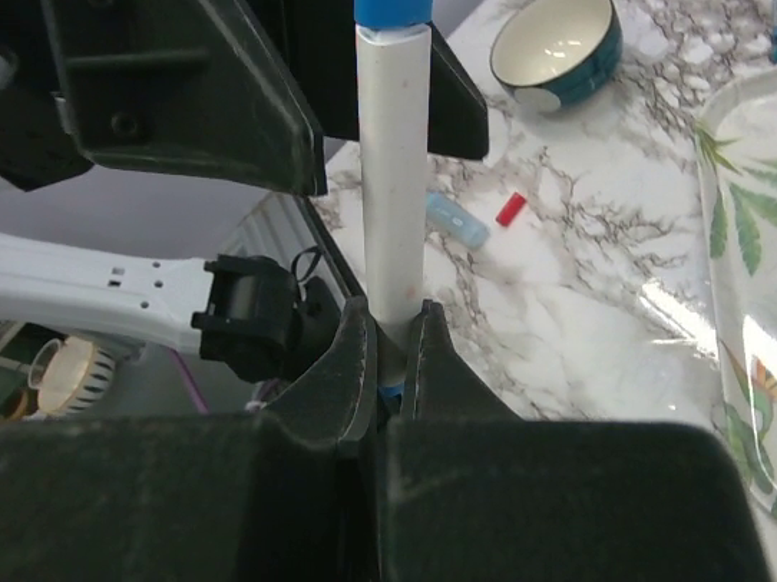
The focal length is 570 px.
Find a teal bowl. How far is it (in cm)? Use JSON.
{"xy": [556, 50], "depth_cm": 51.9}
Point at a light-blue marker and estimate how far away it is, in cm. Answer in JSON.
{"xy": [447, 217], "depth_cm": 52.4}
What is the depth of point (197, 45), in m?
0.11
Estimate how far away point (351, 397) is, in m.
0.08
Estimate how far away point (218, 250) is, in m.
0.76
